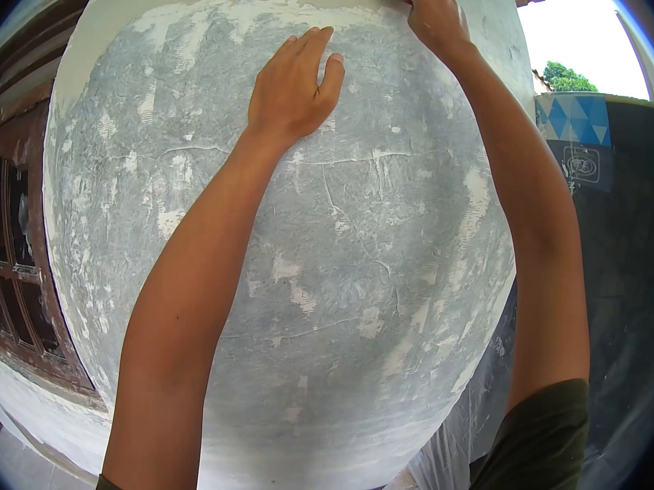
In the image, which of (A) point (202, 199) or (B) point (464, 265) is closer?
(A) point (202, 199)

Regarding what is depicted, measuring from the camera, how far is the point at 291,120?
21.7 cm

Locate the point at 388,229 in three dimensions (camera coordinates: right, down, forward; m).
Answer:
(0.082, -0.020, 0.329)

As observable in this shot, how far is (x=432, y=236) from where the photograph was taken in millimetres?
352

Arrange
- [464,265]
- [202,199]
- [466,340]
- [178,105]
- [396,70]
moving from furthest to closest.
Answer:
[466,340]
[464,265]
[396,70]
[178,105]
[202,199]

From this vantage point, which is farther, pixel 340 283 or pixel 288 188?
pixel 340 283

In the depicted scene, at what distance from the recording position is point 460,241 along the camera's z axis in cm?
36.8

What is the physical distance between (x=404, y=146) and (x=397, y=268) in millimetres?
168

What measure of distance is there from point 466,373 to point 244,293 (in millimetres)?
553

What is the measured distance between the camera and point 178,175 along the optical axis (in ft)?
0.797

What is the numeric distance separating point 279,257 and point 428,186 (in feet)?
0.738

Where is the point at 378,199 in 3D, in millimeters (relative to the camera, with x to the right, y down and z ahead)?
(65, -58, 313)

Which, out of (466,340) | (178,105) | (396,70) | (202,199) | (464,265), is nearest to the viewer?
(202,199)

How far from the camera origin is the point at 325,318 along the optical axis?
1.126 ft

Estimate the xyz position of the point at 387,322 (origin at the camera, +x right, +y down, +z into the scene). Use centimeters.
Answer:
(9.6, 12.1, 37.4)

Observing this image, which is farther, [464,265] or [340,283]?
[464,265]

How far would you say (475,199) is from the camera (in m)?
0.354

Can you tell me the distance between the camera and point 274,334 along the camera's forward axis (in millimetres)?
330

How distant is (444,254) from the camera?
366 millimetres

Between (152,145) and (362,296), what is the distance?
1.112ft

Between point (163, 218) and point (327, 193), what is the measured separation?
7.93 inches

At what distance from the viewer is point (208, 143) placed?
24.3 centimetres

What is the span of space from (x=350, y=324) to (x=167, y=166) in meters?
0.325
